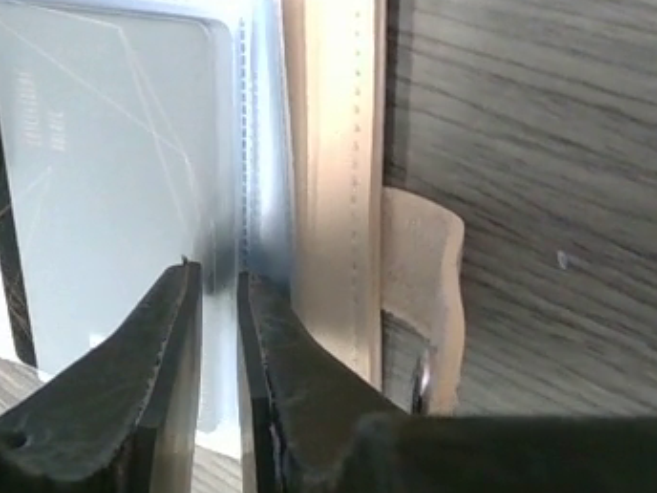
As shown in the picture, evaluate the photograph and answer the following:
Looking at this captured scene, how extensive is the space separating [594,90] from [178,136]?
0.069 m

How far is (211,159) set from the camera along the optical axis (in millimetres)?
144

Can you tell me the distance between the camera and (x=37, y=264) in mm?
175

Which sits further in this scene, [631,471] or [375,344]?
[375,344]

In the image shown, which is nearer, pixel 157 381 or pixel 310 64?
pixel 157 381

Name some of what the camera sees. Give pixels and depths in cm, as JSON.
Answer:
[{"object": "card", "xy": [111, 155], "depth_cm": 15.3}]

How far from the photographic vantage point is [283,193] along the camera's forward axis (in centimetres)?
14.0

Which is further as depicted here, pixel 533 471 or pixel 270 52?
pixel 270 52

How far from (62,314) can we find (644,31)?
12.7 centimetres

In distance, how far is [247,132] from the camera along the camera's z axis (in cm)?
13.9

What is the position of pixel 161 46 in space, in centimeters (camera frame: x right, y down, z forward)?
(-2.9, -3.5, 13.9)

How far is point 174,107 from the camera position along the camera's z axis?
0.143 metres

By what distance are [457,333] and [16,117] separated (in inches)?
3.75

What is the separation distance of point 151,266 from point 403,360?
0.052 metres

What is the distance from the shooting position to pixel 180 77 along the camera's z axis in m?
0.140

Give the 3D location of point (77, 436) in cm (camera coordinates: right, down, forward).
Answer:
(-2.3, 1.7, 7.4)

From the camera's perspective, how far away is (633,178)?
0.116 meters

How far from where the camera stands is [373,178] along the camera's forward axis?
0.434ft
